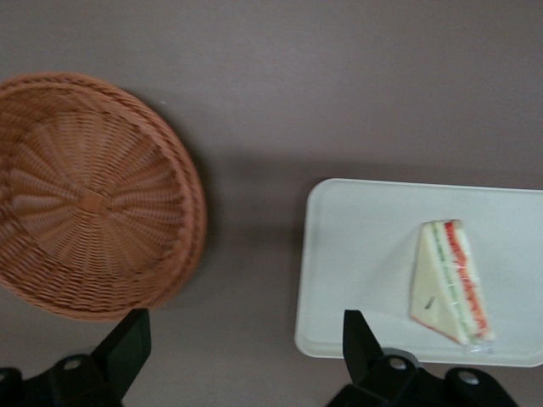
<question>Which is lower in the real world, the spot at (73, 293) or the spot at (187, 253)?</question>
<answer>the spot at (73, 293)</answer>
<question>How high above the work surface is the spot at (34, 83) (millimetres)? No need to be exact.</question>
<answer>around 58 mm</answer>
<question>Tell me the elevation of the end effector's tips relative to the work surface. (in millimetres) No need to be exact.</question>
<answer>around 264 mm</answer>
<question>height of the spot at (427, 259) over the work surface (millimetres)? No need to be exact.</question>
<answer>around 26 mm</answer>
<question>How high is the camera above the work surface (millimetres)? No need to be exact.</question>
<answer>around 405 mm</answer>
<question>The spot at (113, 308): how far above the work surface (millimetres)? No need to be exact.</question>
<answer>around 48 mm</answer>
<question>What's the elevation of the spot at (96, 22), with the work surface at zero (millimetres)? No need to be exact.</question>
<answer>around 0 mm</answer>
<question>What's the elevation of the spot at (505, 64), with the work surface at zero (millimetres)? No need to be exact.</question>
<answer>around 0 mm</answer>
